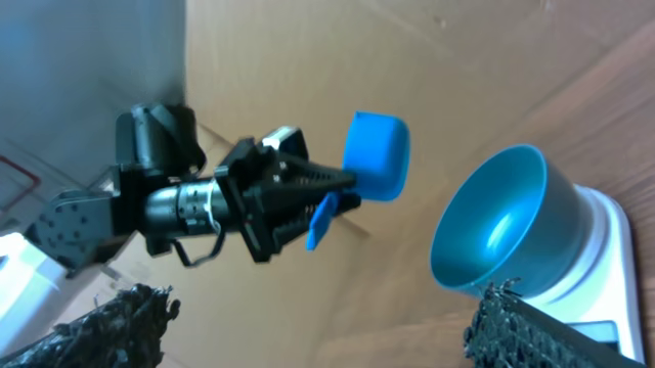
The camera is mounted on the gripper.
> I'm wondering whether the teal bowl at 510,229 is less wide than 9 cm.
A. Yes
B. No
B. No
